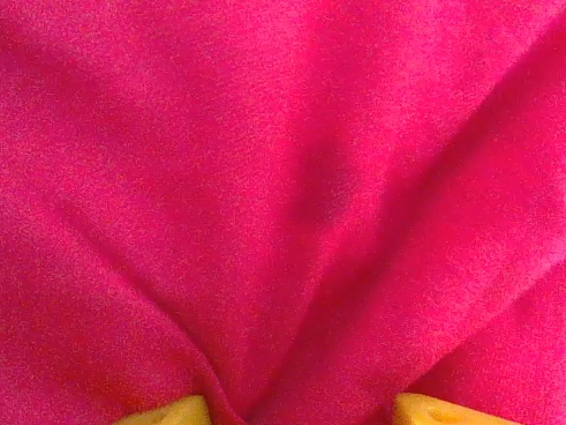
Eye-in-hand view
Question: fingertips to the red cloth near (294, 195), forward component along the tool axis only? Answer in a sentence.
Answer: The red cloth near (294, 195) lies ahead of the gripper tips, along the gripper axis, by 1.3cm.

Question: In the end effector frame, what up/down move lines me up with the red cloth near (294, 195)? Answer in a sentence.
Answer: In the end effector frame, the vertical misalignment between the approach axis and the red cloth near (294, 195) is 4.3cm up.

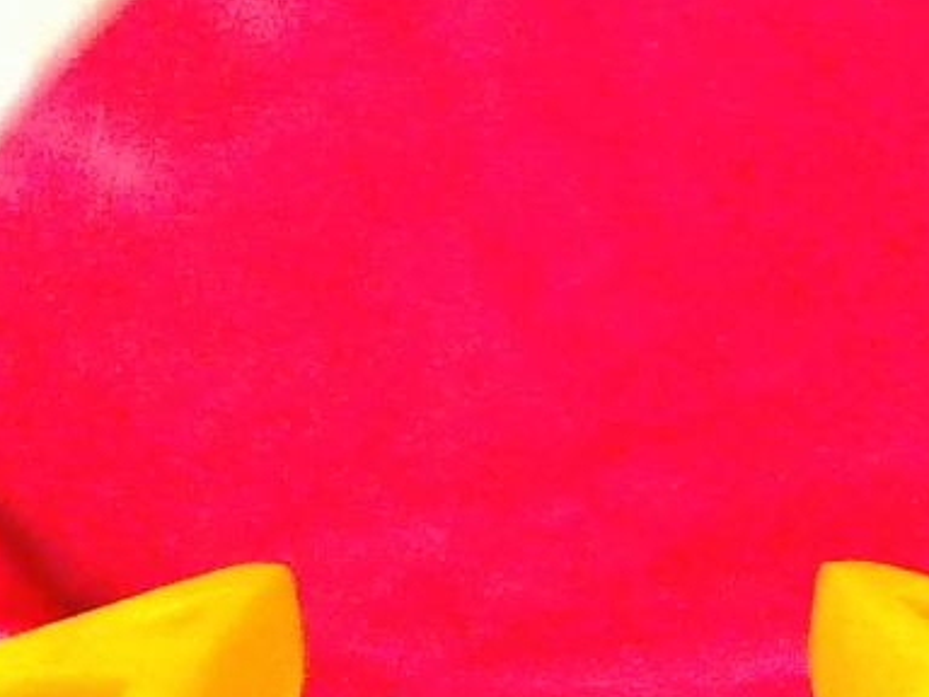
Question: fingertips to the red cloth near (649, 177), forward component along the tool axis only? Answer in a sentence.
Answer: The red cloth near (649, 177) lies ahead of the gripper tips, along the gripper axis, by 9.7cm.

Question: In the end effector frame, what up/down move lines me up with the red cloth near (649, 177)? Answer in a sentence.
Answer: In the end effector frame, the vertical misalignment between the approach axis and the red cloth near (649, 177) is 0.8cm up.

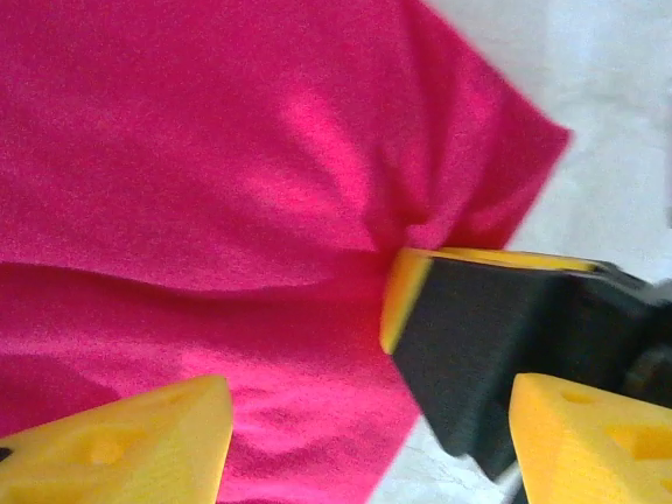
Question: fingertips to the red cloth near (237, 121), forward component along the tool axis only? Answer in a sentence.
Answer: The red cloth near (237, 121) lies ahead of the gripper tips, along the gripper axis, by 5.5cm.

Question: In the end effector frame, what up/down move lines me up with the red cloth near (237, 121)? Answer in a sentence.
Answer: In the end effector frame, the vertical misalignment between the approach axis and the red cloth near (237, 121) is 4.3cm up.

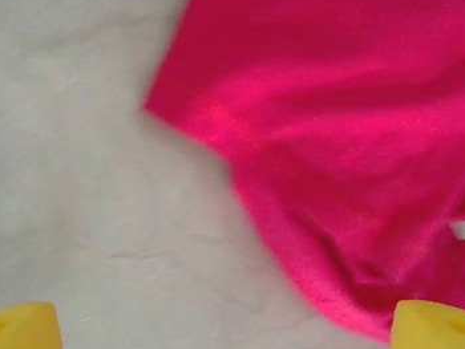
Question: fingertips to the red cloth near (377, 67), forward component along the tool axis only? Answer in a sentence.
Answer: The red cloth near (377, 67) lies ahead of the gripper tips, along the gripper axis, by 15.3cm.

